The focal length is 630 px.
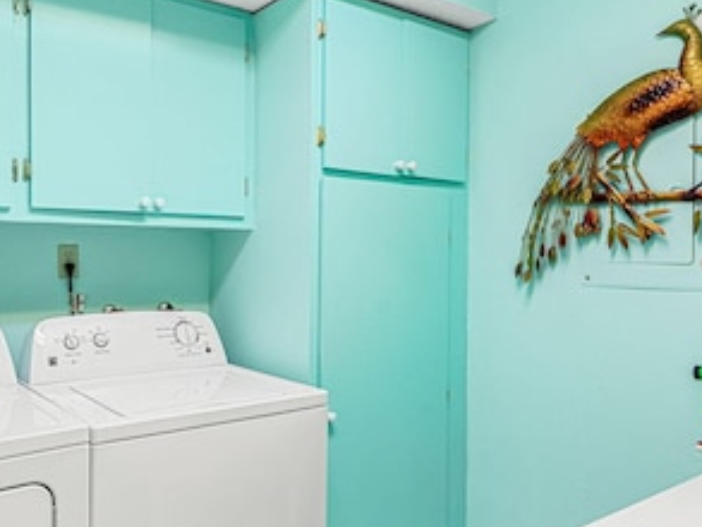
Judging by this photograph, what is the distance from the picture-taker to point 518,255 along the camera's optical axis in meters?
2.44

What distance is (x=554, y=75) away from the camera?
7.67ft

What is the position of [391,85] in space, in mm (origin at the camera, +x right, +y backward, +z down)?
(129, -2301, -640)

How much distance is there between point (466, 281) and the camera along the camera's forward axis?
102 inches

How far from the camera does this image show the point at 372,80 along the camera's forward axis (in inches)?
88.2

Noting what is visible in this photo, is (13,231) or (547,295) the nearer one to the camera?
(13,231)

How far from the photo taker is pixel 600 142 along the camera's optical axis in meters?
2.21

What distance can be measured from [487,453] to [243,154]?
1.49m

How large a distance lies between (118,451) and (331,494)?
903 mm

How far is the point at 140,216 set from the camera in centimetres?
202

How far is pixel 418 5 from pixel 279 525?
6.02 ft

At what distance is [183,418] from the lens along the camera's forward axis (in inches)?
61.4

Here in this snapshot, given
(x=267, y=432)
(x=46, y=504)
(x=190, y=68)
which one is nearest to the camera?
(x=46, y=504)

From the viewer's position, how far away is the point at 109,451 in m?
1.42

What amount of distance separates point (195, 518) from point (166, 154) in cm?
116

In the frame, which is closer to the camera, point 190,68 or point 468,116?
point 190,68

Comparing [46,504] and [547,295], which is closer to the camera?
[46,504]

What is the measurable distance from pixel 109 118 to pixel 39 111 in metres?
0.22

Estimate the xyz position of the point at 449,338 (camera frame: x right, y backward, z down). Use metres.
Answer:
(0.36, -2.52, 0.29)

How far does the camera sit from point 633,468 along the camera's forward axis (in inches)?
84.6

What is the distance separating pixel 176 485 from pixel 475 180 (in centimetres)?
165

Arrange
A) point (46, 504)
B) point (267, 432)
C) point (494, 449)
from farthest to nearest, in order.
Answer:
1. point (494, 449)
2. point (267, 432)
3. point (46, 504)

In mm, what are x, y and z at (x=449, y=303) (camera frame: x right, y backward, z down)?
(361, -2517, 154)
